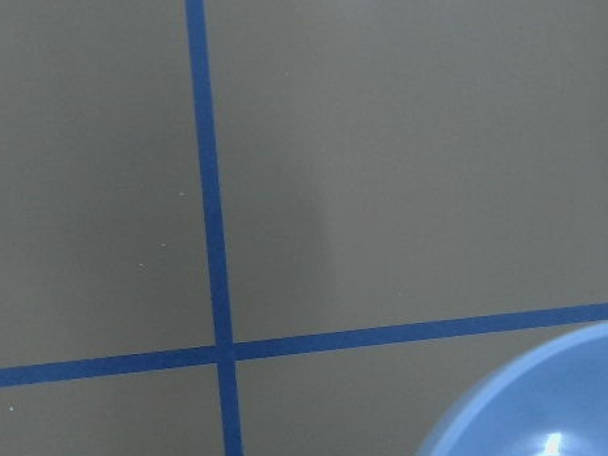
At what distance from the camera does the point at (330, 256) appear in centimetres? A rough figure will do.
35cm

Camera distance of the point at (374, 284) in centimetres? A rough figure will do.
35cm

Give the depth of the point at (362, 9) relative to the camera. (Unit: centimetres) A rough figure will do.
36cm

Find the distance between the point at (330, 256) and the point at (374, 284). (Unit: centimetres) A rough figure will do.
3cm

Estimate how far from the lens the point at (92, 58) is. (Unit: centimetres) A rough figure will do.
35cm

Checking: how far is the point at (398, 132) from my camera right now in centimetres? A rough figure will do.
35cm

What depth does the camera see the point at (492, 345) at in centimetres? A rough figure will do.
35cm

